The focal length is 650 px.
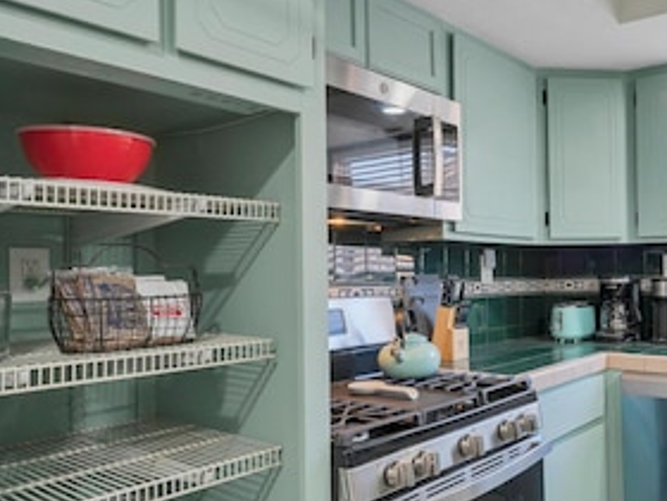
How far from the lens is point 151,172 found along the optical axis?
1677 millimetres

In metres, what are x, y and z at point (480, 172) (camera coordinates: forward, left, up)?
(2.36, -0.56, 0.29)

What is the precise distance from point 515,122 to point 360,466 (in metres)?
1.71

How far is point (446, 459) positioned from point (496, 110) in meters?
1.47

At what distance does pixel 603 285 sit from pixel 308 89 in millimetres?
2084

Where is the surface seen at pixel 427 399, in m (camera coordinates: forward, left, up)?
(1.65, -0.25, -0.38)

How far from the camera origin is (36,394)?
1.50m

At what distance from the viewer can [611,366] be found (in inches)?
90.9

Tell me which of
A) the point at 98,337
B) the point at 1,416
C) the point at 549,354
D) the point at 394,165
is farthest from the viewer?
the point at 549,354

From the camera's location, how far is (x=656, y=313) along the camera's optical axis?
2.68 metres

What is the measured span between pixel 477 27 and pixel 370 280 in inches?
38.9

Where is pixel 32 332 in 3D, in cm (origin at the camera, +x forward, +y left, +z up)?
(149, 58, -17)

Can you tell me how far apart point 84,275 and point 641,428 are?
6.39 ft

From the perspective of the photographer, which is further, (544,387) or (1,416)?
(544,387)

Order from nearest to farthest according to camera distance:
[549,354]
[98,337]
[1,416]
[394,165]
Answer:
[98,337] → [1,416] → [394,165] → [549,354]

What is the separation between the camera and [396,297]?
234 cm

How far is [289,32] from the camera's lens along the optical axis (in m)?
1.29

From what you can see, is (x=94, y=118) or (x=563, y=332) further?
(x=563, y=332)

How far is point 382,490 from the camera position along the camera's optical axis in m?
1.37

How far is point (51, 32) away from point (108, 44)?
80mm

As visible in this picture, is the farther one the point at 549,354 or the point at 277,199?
the point at 549,354

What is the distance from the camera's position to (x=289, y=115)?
1.34 meters

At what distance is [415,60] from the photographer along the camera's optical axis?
2.14 meters
